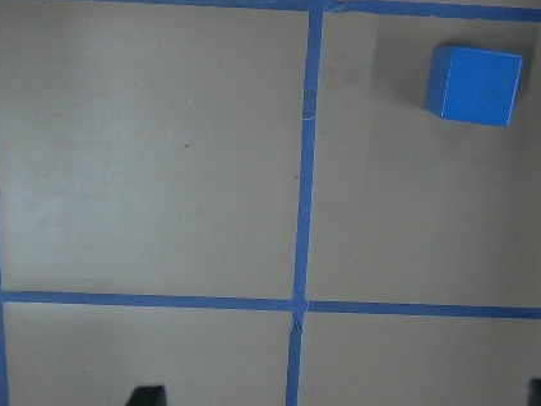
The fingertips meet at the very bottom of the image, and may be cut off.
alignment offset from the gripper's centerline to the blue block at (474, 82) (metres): right by 0.106, up by 0.097
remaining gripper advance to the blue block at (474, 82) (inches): 10.1
